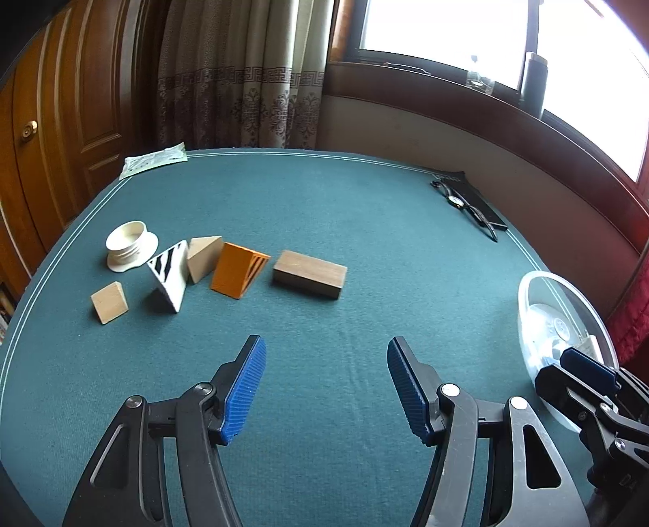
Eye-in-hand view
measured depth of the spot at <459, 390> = 7cm.
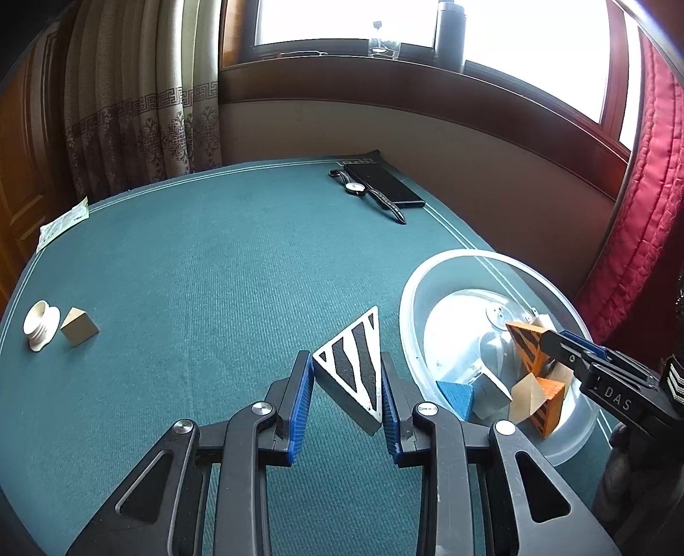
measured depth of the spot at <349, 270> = 26cm.
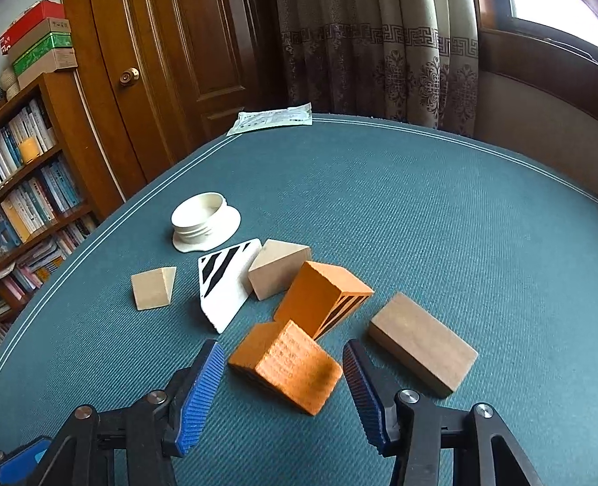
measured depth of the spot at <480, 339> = 12cm.
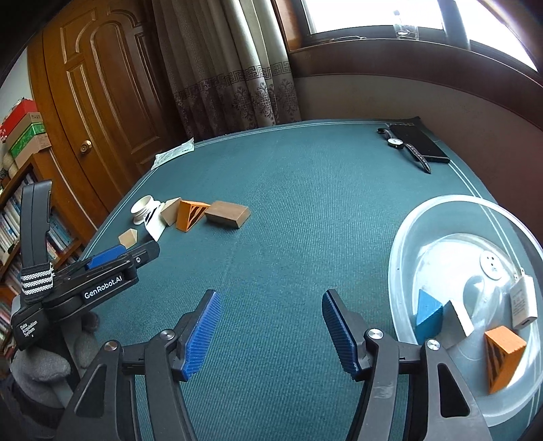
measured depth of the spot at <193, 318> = 9cm.
